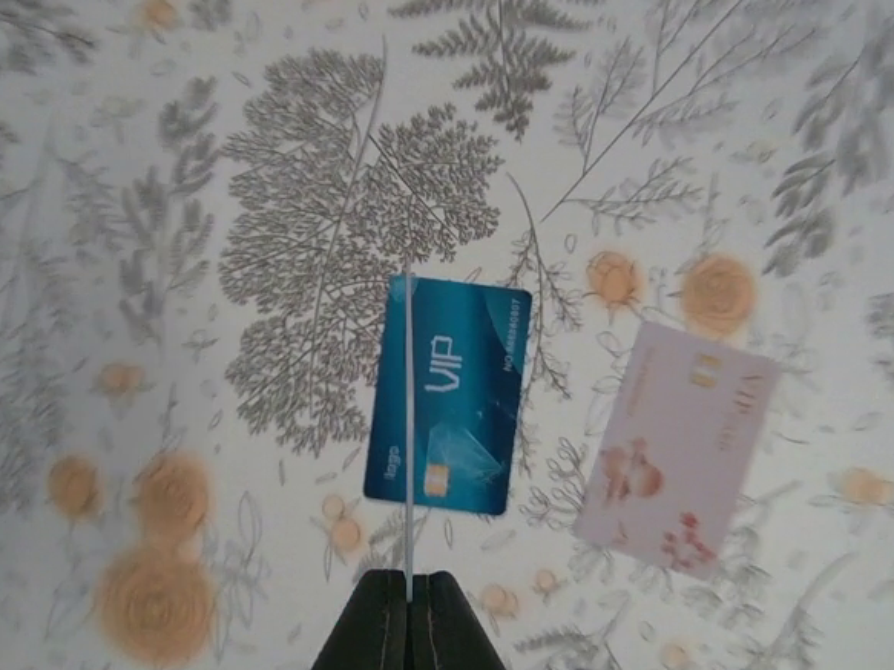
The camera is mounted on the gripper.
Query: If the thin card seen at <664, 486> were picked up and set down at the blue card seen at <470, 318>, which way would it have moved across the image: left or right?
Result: left
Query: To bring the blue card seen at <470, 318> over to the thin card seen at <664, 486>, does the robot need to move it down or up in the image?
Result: down
